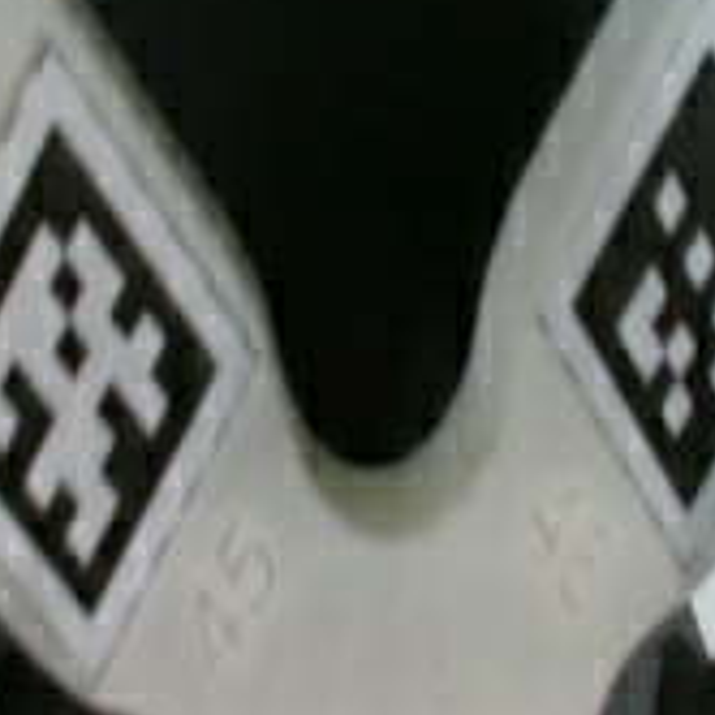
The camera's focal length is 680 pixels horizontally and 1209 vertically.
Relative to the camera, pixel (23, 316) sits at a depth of 6 centimeters.
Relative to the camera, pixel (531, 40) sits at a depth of 11 centimeters.
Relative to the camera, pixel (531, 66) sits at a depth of 11 centimeters.
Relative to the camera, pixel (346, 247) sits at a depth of 11 centimeters.
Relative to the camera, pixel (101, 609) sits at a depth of 7 centimeters.
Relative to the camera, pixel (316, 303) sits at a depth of 11 centimeters.
